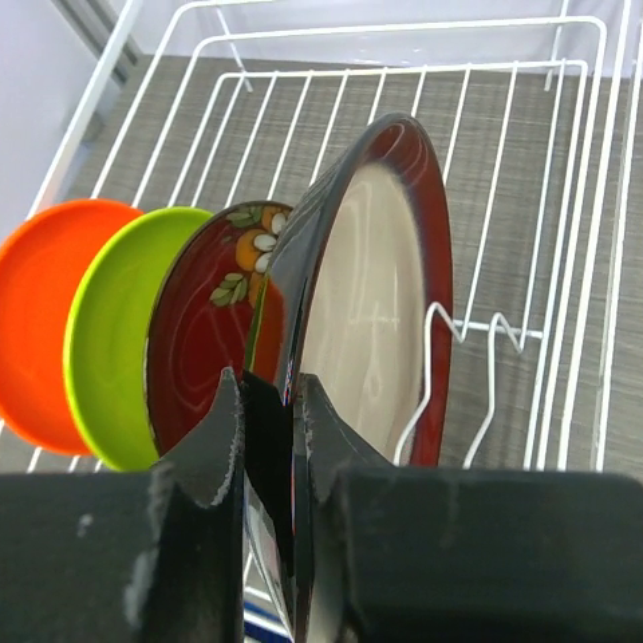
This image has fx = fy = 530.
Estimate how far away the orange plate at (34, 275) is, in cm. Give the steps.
True span ≈ 12.7 cm
Opposite edges: (19, 434), (70, 203)
Apparent span = √((70 − 19)² + (434 − 203)²) = 237 px
Distance = focal length × true span / apparent span = 530 × 12.7 / 237 = 28.4 cm
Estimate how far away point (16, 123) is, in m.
0.44
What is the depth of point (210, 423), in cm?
10.4
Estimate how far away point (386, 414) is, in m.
0.24
